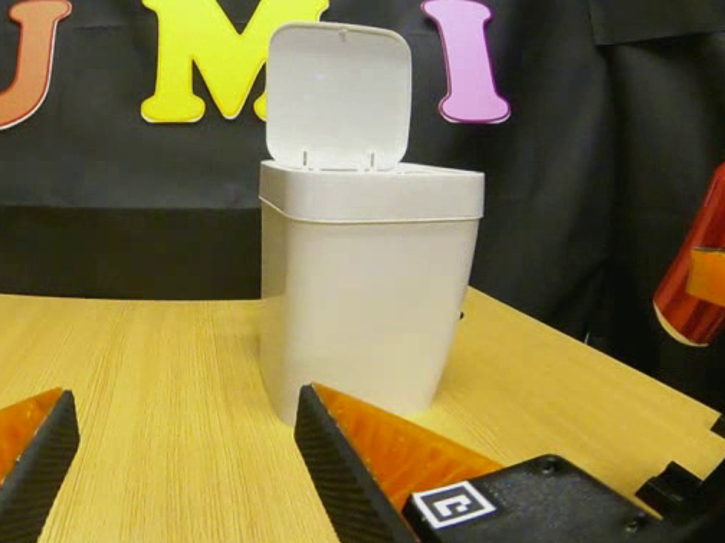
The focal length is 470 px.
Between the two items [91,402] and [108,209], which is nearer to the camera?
[91,402]

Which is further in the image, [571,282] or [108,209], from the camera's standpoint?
[571,282]

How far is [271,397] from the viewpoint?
0.441 meters

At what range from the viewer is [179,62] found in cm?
64.0

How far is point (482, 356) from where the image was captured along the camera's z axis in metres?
0.615

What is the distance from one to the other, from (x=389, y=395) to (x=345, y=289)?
0.453 ft

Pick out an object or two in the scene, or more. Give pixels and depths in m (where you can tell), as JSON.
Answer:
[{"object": "white garbage bin", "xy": [368, 289], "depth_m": 0.373}, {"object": "wooden desktop", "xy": [143, 397], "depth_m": 0.413}, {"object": "red pop can", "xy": [722, 207]}]

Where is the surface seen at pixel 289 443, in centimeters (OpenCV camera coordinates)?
(-5.2, 17.6, 38.8)

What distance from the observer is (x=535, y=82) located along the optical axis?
870 mm

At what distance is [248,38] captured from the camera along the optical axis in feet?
2.219

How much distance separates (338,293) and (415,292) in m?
0.068

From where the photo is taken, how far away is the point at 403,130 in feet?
1.741

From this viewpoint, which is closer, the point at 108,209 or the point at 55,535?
the point at 55,535

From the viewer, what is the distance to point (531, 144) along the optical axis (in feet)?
2.977

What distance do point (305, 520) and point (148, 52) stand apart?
30.22 inches

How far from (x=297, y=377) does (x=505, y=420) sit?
9.49 inches

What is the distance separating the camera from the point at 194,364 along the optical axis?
0.500 m

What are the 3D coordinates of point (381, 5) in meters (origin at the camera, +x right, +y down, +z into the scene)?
(0.081, -0.557, 0.747)
